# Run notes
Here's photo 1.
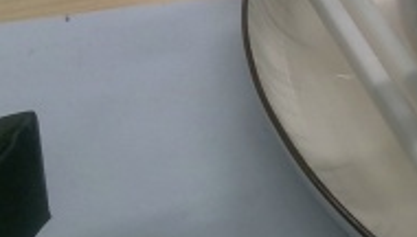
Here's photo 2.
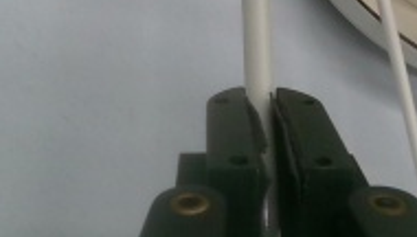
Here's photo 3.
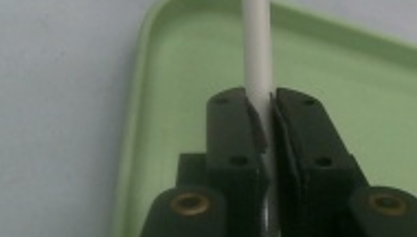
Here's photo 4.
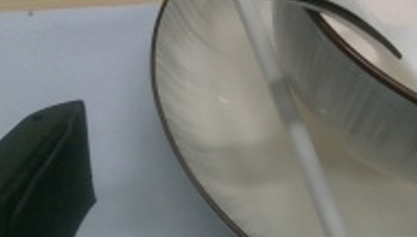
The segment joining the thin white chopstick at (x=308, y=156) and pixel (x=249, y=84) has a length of 2.3 inches.
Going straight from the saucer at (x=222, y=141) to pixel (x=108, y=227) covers 1.9 inches.
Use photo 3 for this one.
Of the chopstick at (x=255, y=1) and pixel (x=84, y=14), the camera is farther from pixel (x=84, y=14).
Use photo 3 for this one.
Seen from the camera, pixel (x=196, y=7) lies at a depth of 6.8 inches.
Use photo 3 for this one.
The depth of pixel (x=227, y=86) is 6.6 inches.
